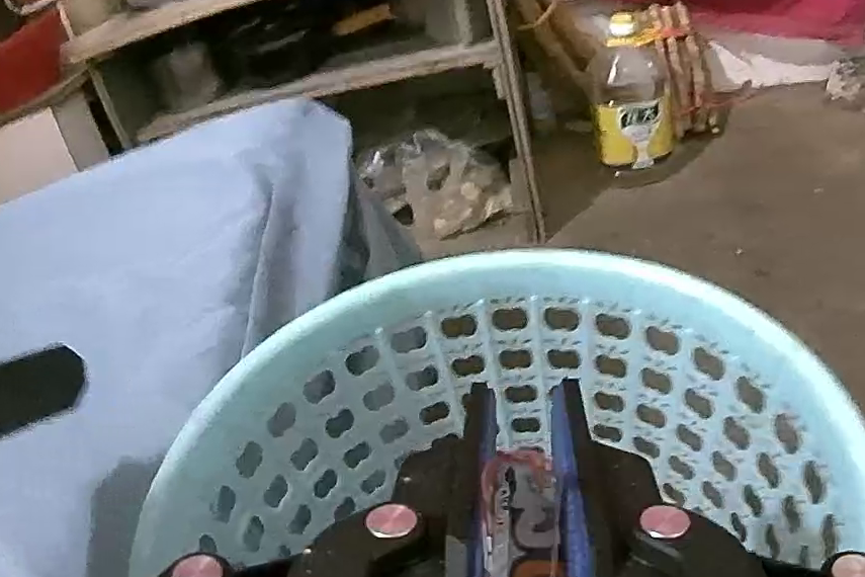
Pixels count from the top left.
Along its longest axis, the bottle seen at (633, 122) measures 31.2 cm.
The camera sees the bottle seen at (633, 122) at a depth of 116.0 cm.
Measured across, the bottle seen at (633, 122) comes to 15.1 cm.
